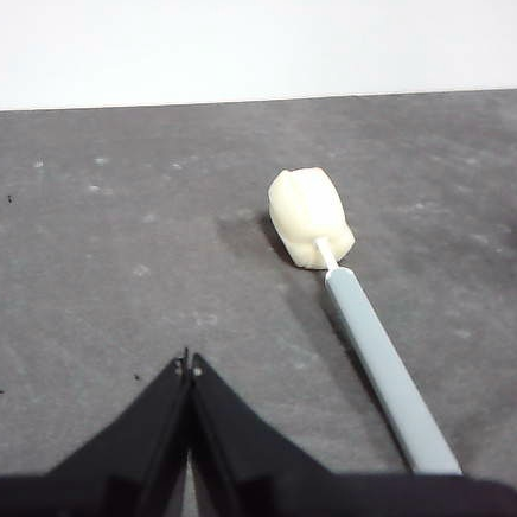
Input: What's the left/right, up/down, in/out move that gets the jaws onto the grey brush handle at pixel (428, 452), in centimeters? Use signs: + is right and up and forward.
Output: (+11.0, -9.6, +8.7)
